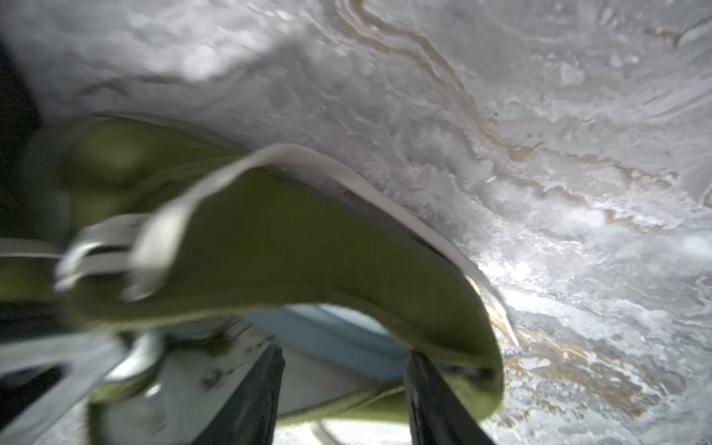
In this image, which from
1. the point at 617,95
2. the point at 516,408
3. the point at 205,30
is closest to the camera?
the point at 617,95

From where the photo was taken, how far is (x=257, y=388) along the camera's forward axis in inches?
2.84

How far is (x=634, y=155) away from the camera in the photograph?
0.111 metres

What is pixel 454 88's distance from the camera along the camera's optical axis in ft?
0.383

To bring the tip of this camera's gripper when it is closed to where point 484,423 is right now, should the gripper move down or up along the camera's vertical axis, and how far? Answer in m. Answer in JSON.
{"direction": "down", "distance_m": 0.076}

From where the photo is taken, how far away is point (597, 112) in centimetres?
10.9

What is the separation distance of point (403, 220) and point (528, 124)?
71 millimetres

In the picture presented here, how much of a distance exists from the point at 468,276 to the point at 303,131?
118mm

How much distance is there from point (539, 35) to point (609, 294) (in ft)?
0.407

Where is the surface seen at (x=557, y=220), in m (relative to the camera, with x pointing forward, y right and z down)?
(0.124, 0.106, 0.001)

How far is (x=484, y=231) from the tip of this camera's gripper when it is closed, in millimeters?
92

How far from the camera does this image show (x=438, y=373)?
0.077m

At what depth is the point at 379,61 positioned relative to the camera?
0.119 meters

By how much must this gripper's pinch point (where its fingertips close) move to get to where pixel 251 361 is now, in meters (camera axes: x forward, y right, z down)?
(0.048, -0.054, 0.026)

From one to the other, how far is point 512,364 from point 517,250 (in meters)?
0.069

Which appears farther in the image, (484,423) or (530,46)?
(484,423)

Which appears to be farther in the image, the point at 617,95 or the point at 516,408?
the point at 516,408

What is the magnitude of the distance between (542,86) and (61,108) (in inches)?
10.80

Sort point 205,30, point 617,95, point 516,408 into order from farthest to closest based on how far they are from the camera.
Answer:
1. point 516,408
2. point 205,30
3. point 617,95

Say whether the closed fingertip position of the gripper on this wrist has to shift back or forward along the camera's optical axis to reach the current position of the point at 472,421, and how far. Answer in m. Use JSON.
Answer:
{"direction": "back", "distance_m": 0.034}

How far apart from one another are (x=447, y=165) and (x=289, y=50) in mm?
96

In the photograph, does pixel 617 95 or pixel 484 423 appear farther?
pixel 484 423

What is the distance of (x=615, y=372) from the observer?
139 millimetres

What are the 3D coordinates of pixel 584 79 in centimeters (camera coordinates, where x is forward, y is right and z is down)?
(10.7, 10.3, -5.6)

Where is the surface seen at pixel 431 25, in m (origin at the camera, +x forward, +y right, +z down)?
(0.112, 0.039, -0.081)

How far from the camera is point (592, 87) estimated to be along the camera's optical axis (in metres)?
0.107

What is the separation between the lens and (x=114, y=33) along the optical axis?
14.0 cm
